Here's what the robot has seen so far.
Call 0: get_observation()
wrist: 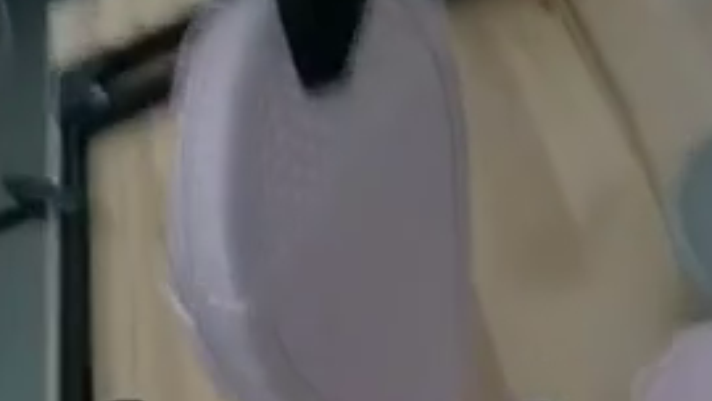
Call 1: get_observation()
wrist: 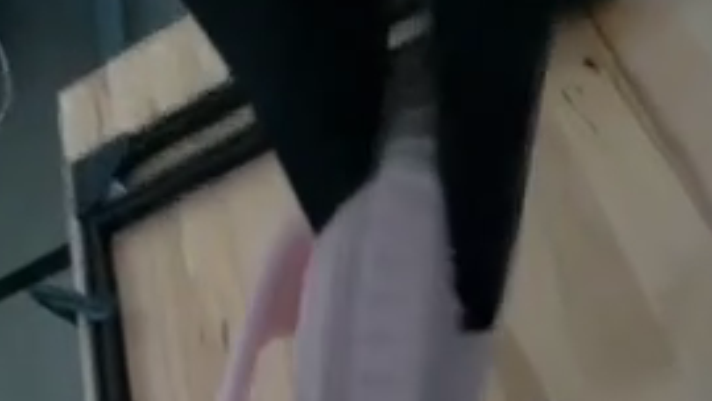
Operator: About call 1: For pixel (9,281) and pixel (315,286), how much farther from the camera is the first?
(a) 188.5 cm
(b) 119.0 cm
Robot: a
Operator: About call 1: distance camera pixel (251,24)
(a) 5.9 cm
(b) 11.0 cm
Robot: b
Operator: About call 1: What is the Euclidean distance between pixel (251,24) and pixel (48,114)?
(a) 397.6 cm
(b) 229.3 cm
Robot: b
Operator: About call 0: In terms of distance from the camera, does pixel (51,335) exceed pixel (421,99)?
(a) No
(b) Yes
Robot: b
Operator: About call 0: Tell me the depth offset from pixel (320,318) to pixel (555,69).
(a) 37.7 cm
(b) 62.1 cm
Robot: a
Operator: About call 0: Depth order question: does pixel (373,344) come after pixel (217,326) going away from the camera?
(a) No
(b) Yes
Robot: b
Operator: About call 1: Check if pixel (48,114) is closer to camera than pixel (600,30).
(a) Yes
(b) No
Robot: b
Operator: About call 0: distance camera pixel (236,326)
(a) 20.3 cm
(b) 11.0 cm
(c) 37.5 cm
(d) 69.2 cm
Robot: a
